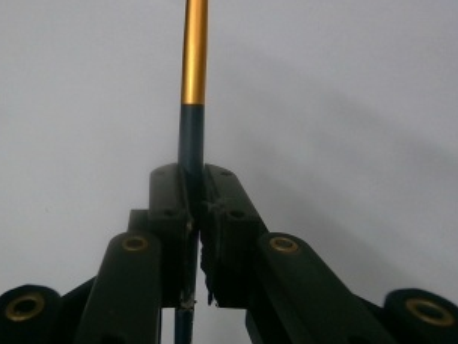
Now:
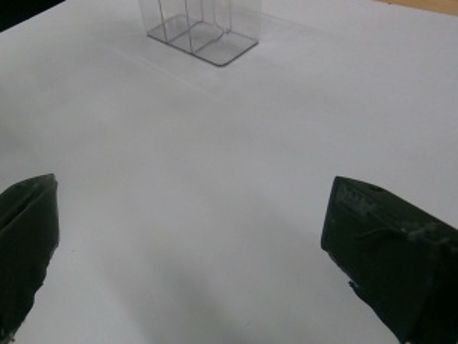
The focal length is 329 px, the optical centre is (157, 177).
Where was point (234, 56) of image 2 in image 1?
out of view
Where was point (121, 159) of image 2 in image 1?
[81, 99]
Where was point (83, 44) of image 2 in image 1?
out of view
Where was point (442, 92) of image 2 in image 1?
out of view
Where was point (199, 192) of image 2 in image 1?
[166, 131]
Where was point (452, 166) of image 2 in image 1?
[448, 71]
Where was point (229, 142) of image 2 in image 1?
hidden
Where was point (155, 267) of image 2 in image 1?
[127, 218]
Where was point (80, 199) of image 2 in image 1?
[45, 151]
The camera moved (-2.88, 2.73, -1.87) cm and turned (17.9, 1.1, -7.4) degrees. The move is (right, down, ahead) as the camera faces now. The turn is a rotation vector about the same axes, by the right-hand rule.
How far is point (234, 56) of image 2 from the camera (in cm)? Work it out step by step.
Match in image 1: out of view, so can't triangulate
Depth by eye ≈ 32.7 cm
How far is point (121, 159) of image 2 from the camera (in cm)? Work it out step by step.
Match in image 1: (81, 99)
Lens distortion: small
Corrected for the turn = (81, 99) rotated by (-17.9, -1.1, 7.4) degrees = (80, 194)
Shift in x = 80 − 121 = -41 px
Pixels from centre = 80 − 157 = -77 px
Depth = (focal length × move right − pixels from centre × move ahead) ÷ shift = (329 × (-2.88) − (-77) × (-1.87)) ÷ (-41) = (-947.52 − 143.99) ÷ (-41) = -1091.51 ÷ (-41) = 26.6 cm
